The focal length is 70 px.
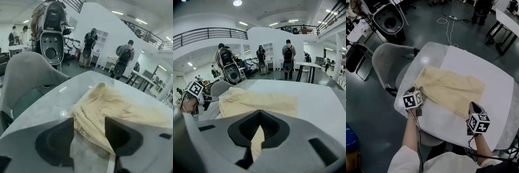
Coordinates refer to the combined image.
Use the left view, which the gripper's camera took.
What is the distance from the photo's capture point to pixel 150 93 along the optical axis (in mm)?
2765

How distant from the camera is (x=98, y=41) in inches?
119.62

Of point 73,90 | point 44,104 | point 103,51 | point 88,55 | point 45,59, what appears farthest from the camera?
point 103,51

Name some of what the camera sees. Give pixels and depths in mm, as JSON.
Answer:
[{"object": "waistband", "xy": [99, 96], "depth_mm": 212}]

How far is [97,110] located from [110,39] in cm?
378.9

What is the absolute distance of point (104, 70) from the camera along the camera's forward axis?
130.04 inches

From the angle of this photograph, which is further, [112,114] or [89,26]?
[89,26]

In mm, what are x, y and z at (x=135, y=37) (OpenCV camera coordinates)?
(2404, -2470, 2319)

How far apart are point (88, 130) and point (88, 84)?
0.717 feet

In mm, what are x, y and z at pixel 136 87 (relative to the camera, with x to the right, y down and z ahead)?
(2523, 44, 2844)

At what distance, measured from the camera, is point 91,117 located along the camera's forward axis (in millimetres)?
158

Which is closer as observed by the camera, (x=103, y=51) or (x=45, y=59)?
(x=45, y=59)

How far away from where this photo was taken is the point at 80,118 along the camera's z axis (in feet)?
0.482

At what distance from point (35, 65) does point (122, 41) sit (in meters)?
3.752

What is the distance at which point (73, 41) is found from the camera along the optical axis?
9.834ft

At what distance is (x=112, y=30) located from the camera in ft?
8.403

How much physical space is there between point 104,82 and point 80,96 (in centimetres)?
20.4

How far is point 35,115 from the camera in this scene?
0.133 meters
